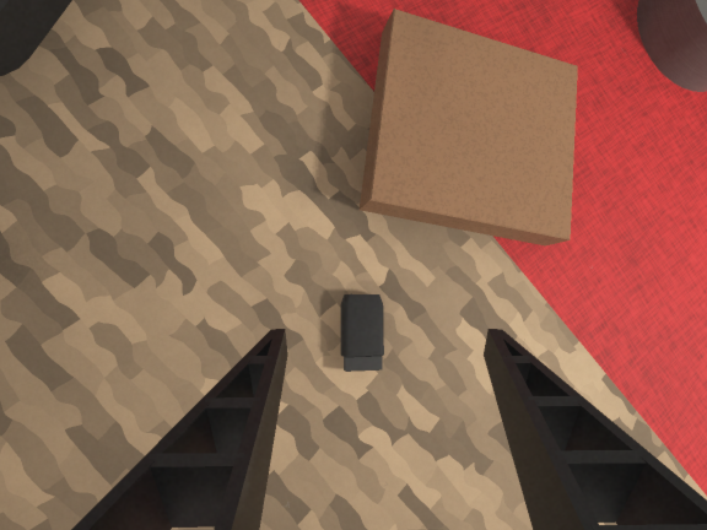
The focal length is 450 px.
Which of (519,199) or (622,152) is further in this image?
(622,152)

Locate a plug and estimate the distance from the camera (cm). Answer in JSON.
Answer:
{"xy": [361, 333], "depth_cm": 26.7}

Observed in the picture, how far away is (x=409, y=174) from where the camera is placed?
270mm

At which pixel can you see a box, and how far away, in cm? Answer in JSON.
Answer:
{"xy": [470, 134], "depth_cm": 28.4}

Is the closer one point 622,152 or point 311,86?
point 311,86

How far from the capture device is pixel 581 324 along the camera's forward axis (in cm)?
32.1

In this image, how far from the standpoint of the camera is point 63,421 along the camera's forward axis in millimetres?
238

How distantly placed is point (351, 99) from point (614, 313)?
244 mm

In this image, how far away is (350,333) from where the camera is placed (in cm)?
26.5

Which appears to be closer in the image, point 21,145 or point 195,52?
point 21,145

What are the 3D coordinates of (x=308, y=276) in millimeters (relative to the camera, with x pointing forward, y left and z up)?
(276, 27, -7)

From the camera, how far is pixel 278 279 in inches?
10.69

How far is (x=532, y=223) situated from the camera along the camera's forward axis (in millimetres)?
287

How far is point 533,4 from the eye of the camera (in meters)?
0.344

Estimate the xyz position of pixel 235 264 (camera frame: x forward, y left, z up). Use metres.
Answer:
(0.267, 0.069, 0.000)

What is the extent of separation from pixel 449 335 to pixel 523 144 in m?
0.135

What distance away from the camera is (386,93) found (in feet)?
0.895

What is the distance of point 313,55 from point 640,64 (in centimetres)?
27.5

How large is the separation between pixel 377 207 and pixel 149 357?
154 millimetres
